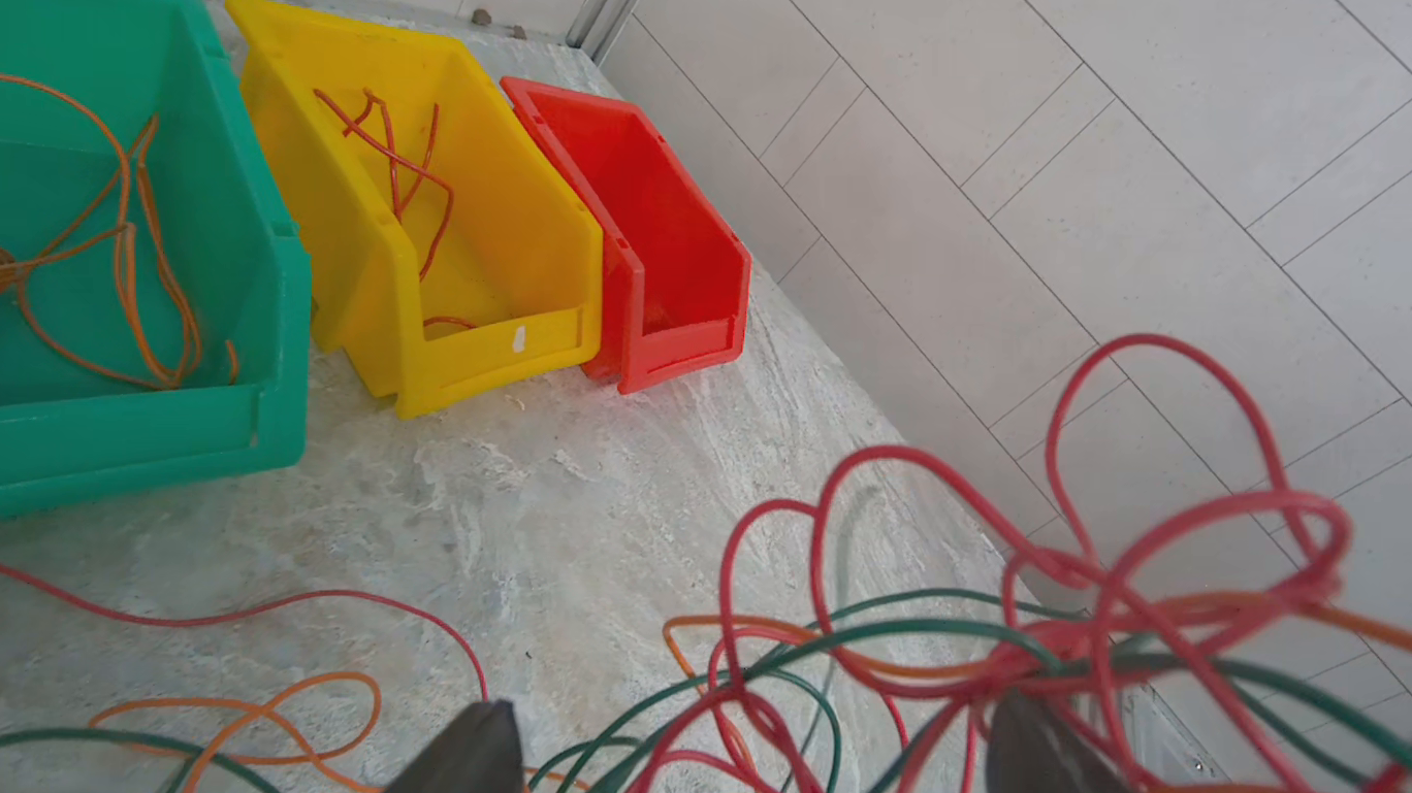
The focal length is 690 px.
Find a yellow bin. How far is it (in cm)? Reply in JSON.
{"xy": [322, 52], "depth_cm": 32.0}
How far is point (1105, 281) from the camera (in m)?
0.57
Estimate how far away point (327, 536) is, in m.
0.26
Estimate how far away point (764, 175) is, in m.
0.68
